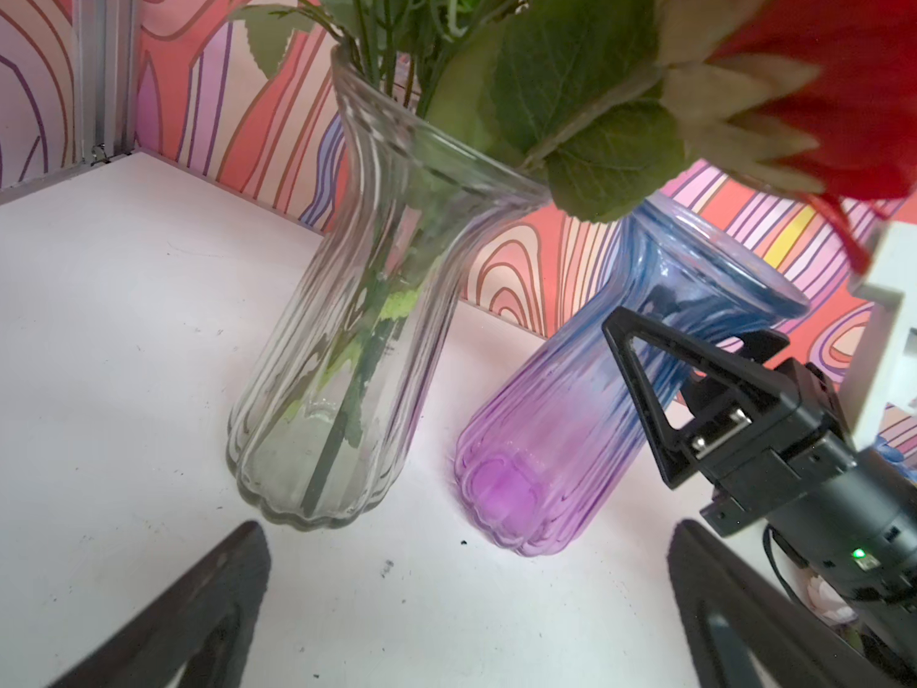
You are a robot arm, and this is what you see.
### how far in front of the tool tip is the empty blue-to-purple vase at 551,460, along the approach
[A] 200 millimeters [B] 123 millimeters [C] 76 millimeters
[B]

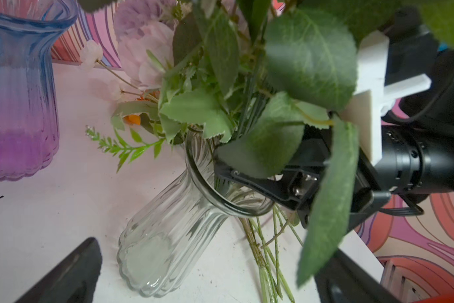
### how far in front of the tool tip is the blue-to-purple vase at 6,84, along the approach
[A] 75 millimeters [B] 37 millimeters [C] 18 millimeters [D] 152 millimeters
[D]

